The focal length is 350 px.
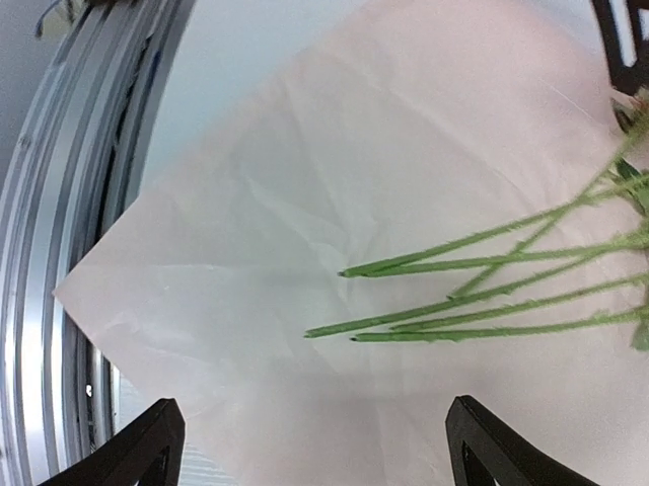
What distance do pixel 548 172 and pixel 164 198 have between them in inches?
11.22

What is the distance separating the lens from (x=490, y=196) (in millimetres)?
222

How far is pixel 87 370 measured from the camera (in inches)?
7.17

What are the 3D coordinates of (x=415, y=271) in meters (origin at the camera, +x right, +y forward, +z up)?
(0.060, 0.206, -0.017)

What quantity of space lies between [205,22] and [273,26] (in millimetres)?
65

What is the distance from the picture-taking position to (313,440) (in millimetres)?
178

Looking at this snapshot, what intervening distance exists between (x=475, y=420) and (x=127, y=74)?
1.045 ft

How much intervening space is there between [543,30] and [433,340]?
36.1cm

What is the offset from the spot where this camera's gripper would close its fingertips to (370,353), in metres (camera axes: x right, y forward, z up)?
(0.031, 0.099, -0.011)

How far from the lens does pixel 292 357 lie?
0.627ft

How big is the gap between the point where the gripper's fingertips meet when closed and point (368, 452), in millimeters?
112

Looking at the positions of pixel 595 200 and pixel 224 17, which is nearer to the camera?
pixel 595 200

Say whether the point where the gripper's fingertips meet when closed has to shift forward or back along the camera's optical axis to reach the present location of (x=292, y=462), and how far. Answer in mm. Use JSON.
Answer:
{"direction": "forward", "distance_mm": 81}

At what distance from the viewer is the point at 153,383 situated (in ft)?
0.602

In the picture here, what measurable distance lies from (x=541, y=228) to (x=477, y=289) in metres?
0.074

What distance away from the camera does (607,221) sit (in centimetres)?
22.2

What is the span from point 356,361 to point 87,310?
17.2 cm

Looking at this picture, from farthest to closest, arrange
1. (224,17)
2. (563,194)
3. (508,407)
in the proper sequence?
1. (224,17)
2. (563,194)
3. (508,407)

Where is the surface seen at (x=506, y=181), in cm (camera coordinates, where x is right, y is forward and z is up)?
(13.8, 22.6, 4.5)

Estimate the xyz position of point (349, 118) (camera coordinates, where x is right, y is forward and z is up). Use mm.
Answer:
(23, 234, 88)

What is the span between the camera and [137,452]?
6.6 cm

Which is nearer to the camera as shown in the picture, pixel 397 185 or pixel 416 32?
pixel 397 185

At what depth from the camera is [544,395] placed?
18.6 centimetres

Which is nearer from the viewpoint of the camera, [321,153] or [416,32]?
[321,153]

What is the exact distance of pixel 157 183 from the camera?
217mm

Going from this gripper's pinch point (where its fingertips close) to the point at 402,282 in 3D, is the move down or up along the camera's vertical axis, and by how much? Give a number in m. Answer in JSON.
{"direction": "up", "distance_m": 0.029}

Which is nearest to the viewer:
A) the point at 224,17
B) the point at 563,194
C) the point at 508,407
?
the point at 508,407
